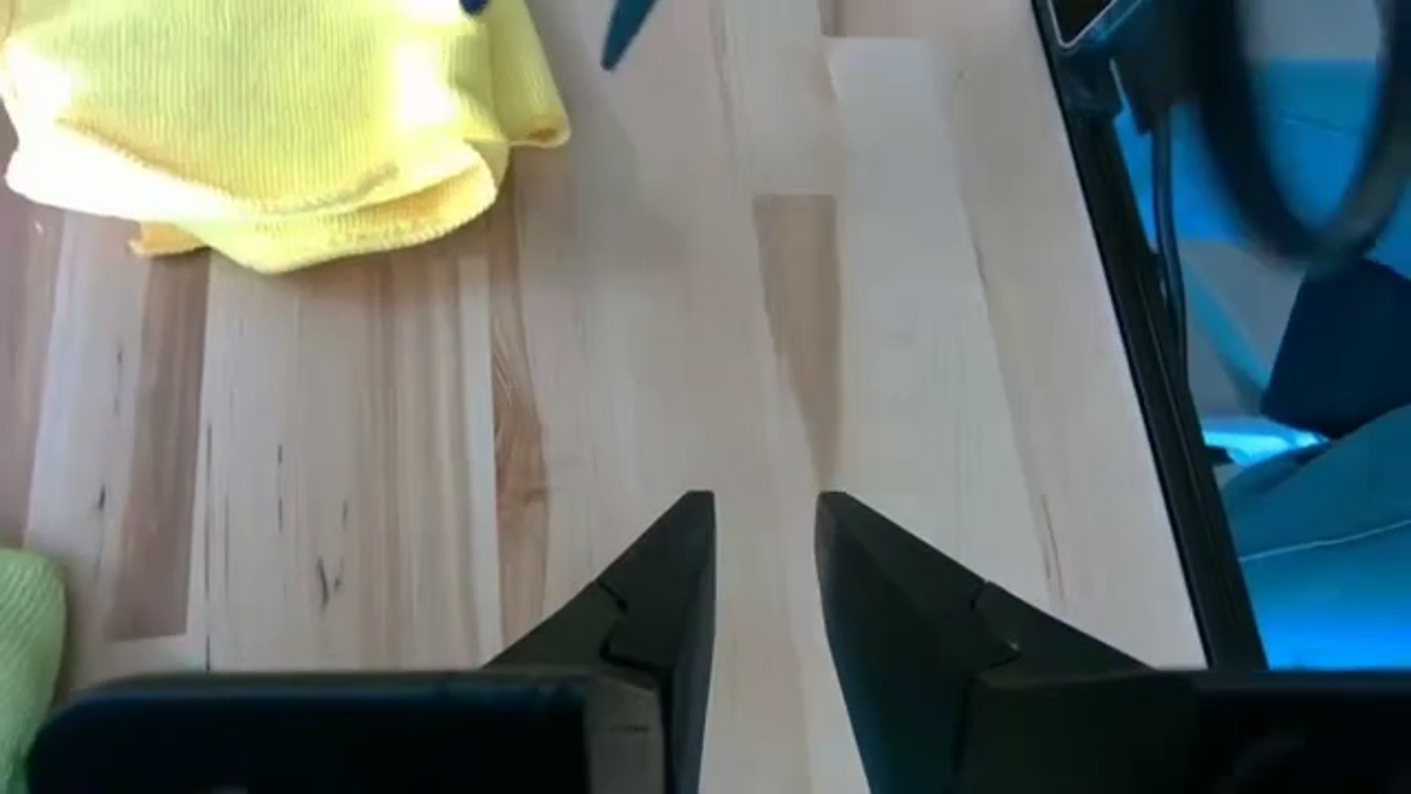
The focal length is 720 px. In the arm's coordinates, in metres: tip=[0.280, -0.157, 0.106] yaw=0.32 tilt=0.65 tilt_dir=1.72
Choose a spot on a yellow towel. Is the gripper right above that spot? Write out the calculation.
Yellow towel: at (292, 129)
Going straight down, the gripper lands at: (698, 573)
Gap right in the picture ≈ -0.133 m
Gap up in the picture ≈ 0.138 m
Picture right, in the arm's axes = (cos(yaw), sin(yaw)) = (cos(0.32), sin(0.32)) = (0.949, 0.315)
Picture up, in the arm's axes = (-sin(yaw), cos(yaw)) = (-0.315, 0.949)
Move = gap right × picture right + gap up × picture up = -0.133 × (0.949, 0.315) + 0.138 × (-0.315, 0.949) = (-0.170, 0.089) m
Target = tip + move = (0.280, -0.157) + (-0.170, 0.089) = (0.110, -0.068) m
Distance to move = √((-0.170)² + 0.089²) = 0.192 m
Lined up (within 0.02 m)? 0.192 ≥ 0.02, so no
